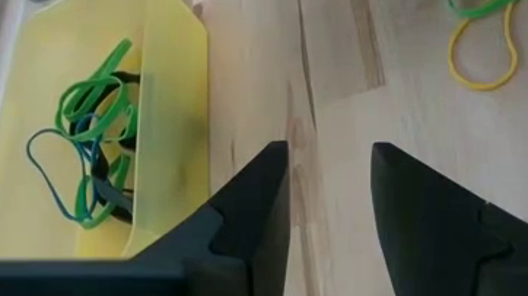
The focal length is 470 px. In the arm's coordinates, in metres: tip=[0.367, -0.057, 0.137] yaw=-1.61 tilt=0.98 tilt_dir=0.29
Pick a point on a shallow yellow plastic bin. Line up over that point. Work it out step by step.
Shallow yellow plastic bin: pixel (130, 8)
Where the gripper would land: (441, 262)
Gap right in the image ≈ -0.178 m
Gap up in the image ≈ 0.180 m
Image right, in the arm's axes = (cos(yaw), sin(yaw)) = (cos(-1.61), sin(-1.61)) = (-0.039, -0.999)
Image up, in the arm's axes = (-sin(yaw), cos(yaw)) = (0.999, -0.039)
Move = gap right * image right + gap up * image up = -0.178 * (-0.039, -0.999) + 0.180 * (0.999, -0.039) = (0.187, 0.171) m
Goal = tip + move = (0.367, -0.057) + (0.187, 0.171) = (0.554, 0.114) m
Length of the move = sqrt(0.187^2 + 0.171^2) = 0.253 m
Lined up to begin with (within 0.02 m)? 0.253 >= 0.02, so no
